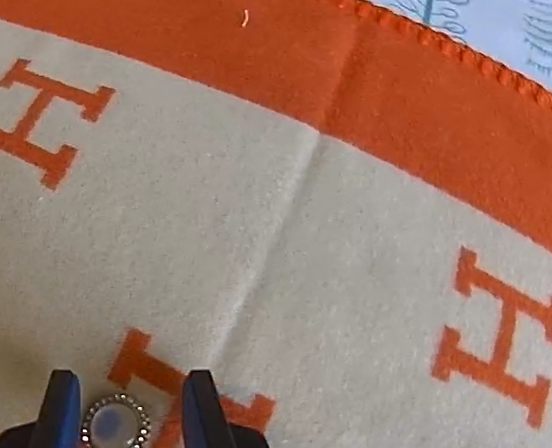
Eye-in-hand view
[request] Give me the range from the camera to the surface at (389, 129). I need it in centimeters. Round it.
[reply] 18 centimeters
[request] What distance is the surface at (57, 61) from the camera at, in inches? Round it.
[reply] 7 inches
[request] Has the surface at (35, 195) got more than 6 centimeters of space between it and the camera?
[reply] yes
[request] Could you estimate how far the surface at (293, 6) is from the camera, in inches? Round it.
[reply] 8 inches
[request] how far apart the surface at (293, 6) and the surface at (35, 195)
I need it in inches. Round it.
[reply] 5 inches
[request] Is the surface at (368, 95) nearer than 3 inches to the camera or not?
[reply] no
